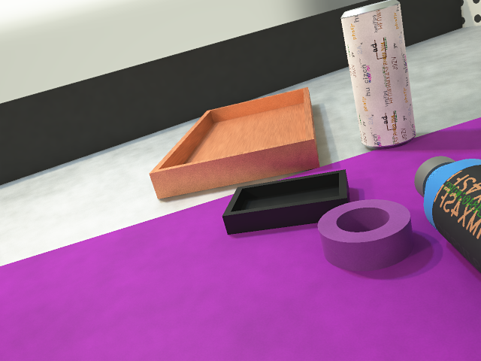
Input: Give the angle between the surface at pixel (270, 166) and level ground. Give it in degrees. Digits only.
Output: 90
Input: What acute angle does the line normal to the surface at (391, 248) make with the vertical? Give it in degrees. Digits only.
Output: 90
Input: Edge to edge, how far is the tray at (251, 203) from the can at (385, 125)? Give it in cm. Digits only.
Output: 9
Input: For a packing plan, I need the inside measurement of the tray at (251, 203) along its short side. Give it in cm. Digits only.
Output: 5
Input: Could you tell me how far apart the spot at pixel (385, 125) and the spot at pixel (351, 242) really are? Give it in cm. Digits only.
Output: 20
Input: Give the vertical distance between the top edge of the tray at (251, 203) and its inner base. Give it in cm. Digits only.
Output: 1
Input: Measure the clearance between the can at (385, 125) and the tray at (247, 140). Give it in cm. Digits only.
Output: 5
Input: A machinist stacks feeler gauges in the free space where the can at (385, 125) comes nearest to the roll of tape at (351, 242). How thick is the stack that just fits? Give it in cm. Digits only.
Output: 15
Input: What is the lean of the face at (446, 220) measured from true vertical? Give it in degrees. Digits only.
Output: 11
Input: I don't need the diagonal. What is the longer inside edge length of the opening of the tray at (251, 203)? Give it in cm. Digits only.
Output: 8
